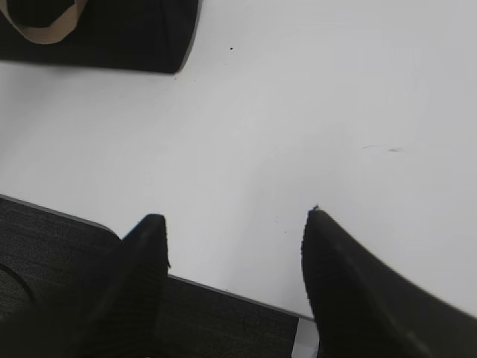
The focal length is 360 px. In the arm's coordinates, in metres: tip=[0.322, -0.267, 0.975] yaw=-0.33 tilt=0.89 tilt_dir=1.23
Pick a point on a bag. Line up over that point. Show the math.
Bag: at (45, 22)
Going straight down, the gripper lands at: (228, 337)
Offset right in the picture ≈ -0.184 m
Offset up in the picture ≈ 0.266 m
Picture right, in the arm's axes = (cos(yaw), sin(yaw)) = (cos(-0.33), sin(-0.33)) = (0.946, -0.324)
Picture up, in the arm's axes = (-sin(yaw), cos(yaw)) = (0.324, 0.946)
Move = offset right * picture right + offset up * picture up = -0.184 * (0.946, -0.324) + 0.266 * (0.324, 0.946) = (-0.088, 0.311) m
Goal = tip + move = (0.322, -0.267) + (-0.088, 0.311) = (0.234, 0.044) m
Length of the move = sqrt((-0.088)^2 + 0.311^2) = 0.323 m
Lined up before moving (within 0.02 m)? 0.323 >= 0.02, so no
